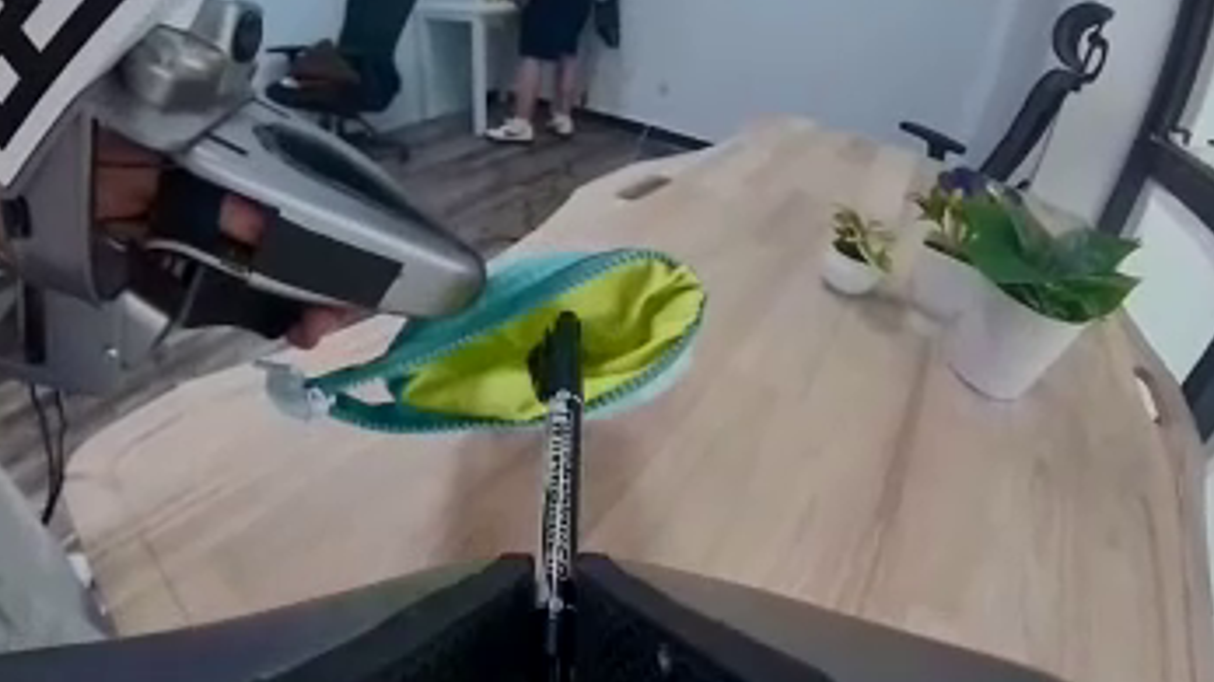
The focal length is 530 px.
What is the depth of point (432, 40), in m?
3.106
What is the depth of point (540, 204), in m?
2.441
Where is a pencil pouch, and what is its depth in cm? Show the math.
Pixel: (453, 372)
Edge pixels: (267, 390), (700, 308)
Span in the image = sqrt((700 - 267)^2 + (390 - 308)^2) = 441 px
Physical span: about 16.2 cm
Depth = focal length * physical span / span in the image = 530 * 16.2 / 441 = 19.5 cm
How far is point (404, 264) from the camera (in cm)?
16.0
